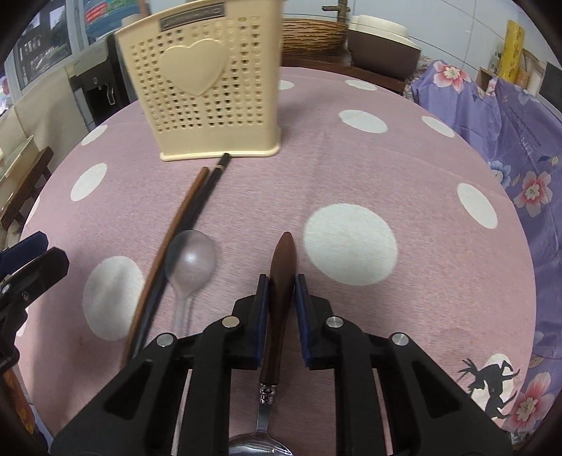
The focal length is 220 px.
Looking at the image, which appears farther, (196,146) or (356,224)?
(196,146)

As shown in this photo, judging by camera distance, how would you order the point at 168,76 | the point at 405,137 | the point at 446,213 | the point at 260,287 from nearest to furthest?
the point at 260,287, the point at 168,76, the point at 446,213, the point at 405,137

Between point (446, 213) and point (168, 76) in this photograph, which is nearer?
point (168, 76)

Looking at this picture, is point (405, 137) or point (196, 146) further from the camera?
point (405, 137)

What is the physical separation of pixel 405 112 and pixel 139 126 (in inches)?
18.32

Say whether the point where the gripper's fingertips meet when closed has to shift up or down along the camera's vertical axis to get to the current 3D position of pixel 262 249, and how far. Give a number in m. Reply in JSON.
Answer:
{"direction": "up", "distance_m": 0.020}

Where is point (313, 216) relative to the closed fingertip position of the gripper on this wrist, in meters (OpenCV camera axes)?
(0.023, -0.044, 0.035)

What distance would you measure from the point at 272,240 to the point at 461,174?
0.873ft

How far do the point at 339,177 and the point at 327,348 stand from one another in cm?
15.5

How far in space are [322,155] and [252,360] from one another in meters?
0.19

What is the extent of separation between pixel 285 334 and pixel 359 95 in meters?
0.40

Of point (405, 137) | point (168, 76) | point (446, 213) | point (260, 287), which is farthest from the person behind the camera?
point (405, 137)

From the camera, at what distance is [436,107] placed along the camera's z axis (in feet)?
1.46

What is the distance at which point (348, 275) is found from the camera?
135 mm

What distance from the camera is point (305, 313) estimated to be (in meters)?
0.09

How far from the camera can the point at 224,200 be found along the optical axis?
172 millimetres

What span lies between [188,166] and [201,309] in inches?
5.70

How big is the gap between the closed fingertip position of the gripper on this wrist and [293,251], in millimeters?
22

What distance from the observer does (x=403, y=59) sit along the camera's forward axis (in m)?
0.41

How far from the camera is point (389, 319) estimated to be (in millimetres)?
117

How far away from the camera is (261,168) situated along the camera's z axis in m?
0.20

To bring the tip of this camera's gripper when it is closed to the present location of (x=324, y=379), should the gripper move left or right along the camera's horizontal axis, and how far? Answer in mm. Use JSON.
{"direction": "right", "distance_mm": 23}

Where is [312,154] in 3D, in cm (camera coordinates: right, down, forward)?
(3.1, -7.2, 20.9)

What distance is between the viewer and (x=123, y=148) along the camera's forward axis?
0.23 meters

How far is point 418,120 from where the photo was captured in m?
0.29

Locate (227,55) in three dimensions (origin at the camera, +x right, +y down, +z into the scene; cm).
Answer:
(-4.0, -12.8, 12.1)

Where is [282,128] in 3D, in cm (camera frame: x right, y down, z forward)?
(0.2, -11.8, 24.0)
